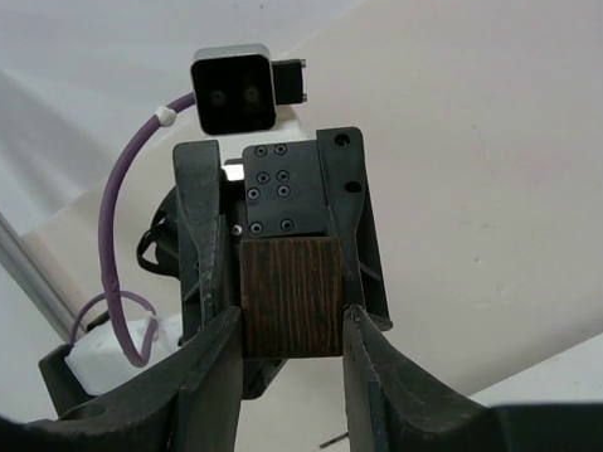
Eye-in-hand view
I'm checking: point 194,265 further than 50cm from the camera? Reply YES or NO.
NO.
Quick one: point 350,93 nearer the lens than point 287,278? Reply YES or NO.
NO.
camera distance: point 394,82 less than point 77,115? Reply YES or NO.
YES.
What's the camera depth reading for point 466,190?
68.4cm or so.
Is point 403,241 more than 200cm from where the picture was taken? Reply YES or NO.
NO.
